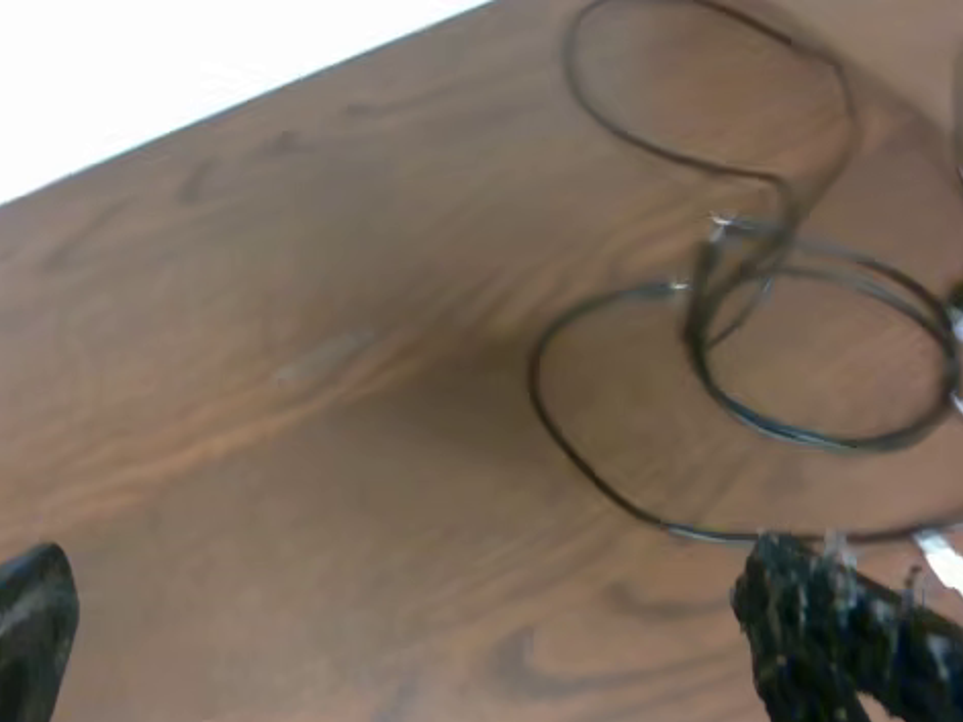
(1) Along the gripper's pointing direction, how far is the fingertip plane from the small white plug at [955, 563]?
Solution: Projected onto the approach axis, the distance from the fingertips to the small white plug at [955, 563] comes to 8.4 inches.
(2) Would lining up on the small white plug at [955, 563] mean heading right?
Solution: Yes.
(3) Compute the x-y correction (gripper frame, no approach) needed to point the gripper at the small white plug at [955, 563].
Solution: Aligning the claw with the small white plug at [955, 563] in the end effector's frame takes 12.1 inches right and 7.0 inches down.
